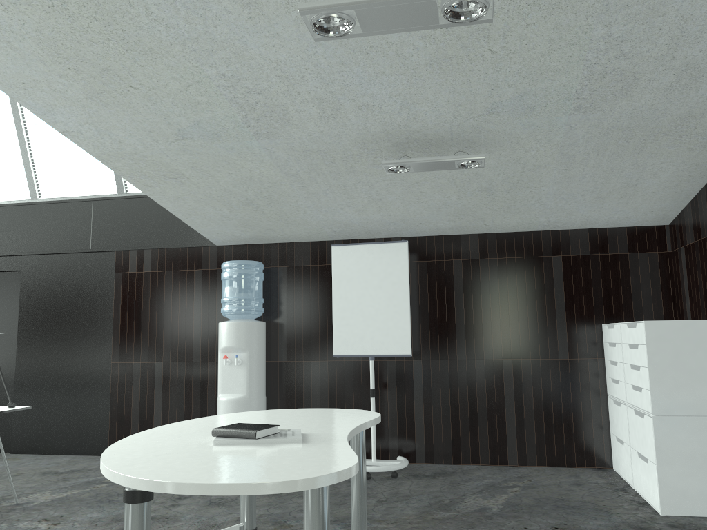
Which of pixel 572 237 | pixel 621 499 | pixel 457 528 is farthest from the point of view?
pixel 572 237

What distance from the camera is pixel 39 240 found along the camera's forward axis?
626 cm

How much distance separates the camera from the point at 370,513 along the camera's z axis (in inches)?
153

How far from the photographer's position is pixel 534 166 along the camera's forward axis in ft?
13.3

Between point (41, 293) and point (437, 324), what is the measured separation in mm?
3984

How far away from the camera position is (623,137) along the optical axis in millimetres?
3656

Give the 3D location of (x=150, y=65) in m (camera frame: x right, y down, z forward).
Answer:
(-1.00, -0.98, 3.02)

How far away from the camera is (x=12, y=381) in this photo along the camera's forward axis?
620 centimetres

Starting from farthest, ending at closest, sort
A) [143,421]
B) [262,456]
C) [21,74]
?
[143,421]
[21,74]
[262,456]

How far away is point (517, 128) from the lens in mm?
3562

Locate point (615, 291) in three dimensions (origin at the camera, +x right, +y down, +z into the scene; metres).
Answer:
(2.20, 0.22, 5.13)

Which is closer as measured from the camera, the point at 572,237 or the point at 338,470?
the point at 338,470

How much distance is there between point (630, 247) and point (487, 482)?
228 centimetres

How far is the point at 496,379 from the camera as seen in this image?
5.24m

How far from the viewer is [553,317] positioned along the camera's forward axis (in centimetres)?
520

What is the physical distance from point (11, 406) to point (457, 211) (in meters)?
3.53

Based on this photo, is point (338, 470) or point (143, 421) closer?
point (338, 470)

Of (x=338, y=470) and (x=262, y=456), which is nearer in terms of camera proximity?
(x=338, y=470)

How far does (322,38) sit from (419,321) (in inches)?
142

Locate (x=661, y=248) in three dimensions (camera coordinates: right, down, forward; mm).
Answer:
(2566, -141, 5109)

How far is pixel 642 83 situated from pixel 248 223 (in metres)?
3.25

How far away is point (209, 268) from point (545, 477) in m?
3.48

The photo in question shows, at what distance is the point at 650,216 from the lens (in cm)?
494
